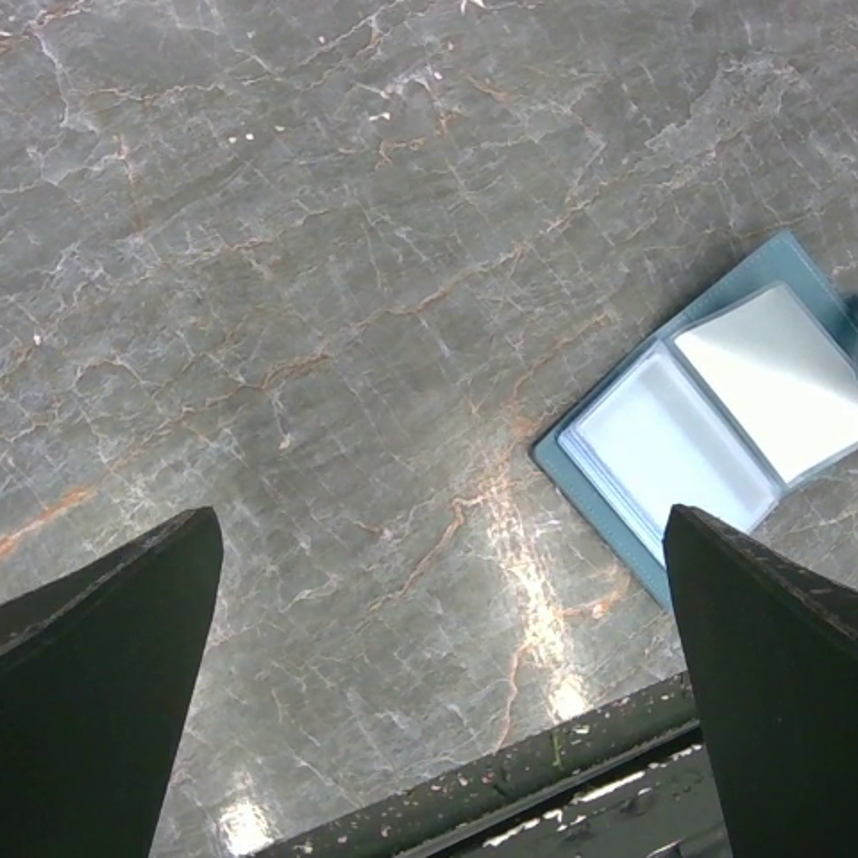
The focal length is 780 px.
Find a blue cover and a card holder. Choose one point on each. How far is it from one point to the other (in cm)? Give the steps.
Blue cover: pixel (853, 317), depth ≈ 34.8 cm
Card holder: pixel (758, 388), depth ≈ 35.7 cm
Difference in the image plane ≈ 5.1 cm
Depth difference = 35.7 − 34.8 = 0.9 cm
Straight-line distance = √(difference in the image plane² + depth difference²) = √(5.1² + 0.9²) = 5.2 cm
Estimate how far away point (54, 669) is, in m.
0.086
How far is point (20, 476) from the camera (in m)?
0.306
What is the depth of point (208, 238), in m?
0.325
